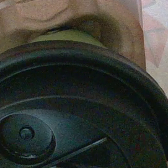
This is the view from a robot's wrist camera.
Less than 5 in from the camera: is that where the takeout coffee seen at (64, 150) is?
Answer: yes
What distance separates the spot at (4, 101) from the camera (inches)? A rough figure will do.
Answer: ~3 in
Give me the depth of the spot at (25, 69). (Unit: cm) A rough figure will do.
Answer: ~8 cm
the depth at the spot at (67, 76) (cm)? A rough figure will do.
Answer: ~7 cm
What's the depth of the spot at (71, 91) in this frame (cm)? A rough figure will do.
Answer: ~7 cm
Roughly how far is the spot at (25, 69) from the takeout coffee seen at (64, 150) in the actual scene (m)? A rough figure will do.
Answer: ~0.03 m
